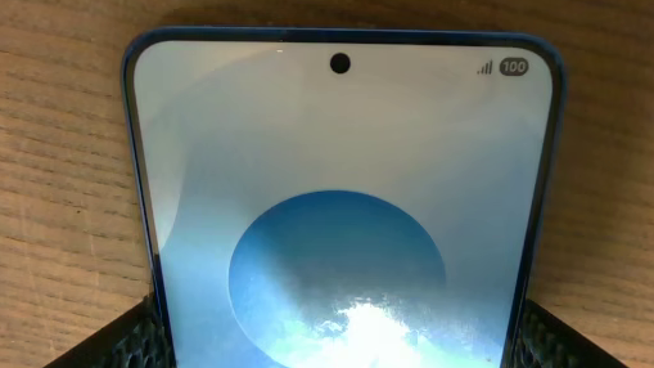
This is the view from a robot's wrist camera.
- How far back from the lens is the phone at 338,205?
- 75 mm.
- what is distance of pixel 540,155 to the camera
- 70 mm.
- How far does pixel 402,117 lie from the point of view of this shot?
- 69 mm.
- Compute the depth of pixel 341,110 in camera coordinates.
- 69 mm.
- Need depth of pixel 166,192 from the camera.
- 76 mm.
- Let me know whether pixel 321,354 is farther from the camera than 190 mm.
- No.
